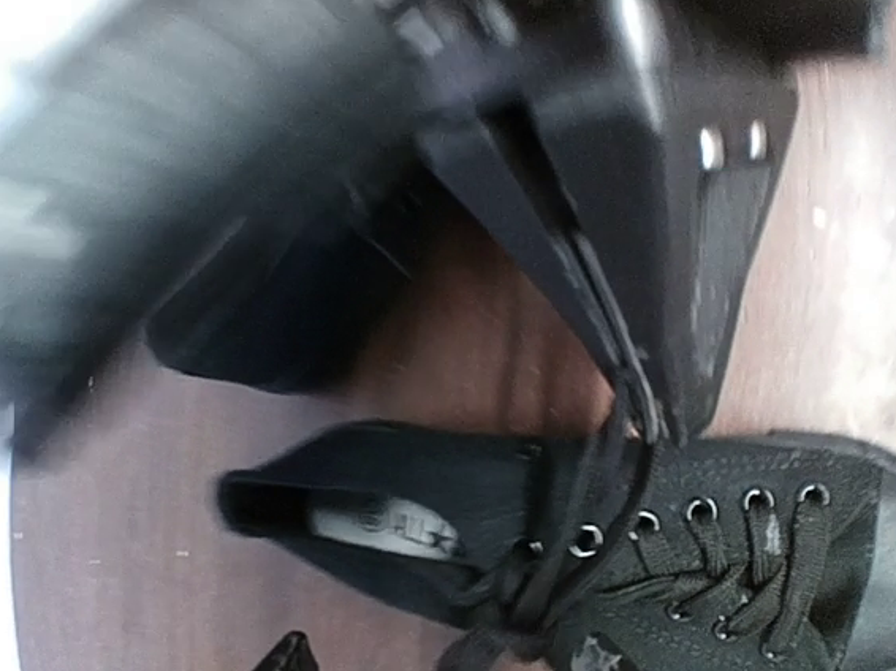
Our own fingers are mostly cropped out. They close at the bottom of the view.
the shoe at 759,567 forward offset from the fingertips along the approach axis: 3 centimeters.
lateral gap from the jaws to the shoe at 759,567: 8 centimeters right.
